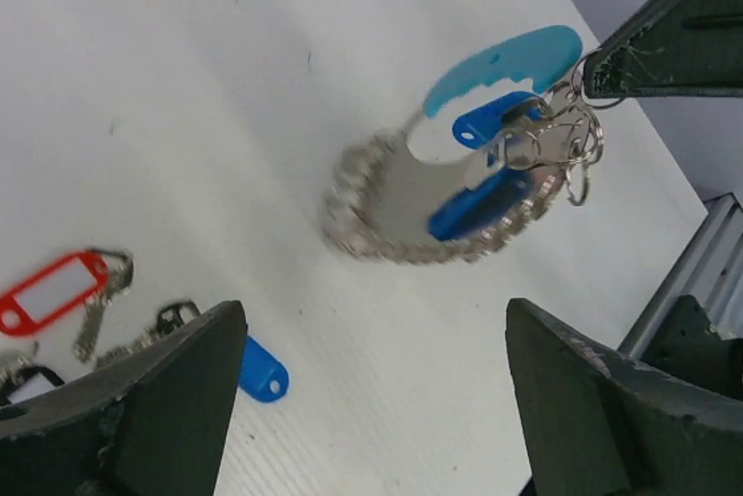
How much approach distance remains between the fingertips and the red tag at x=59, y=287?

About 5.1 cm

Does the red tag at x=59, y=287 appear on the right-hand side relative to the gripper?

Nope

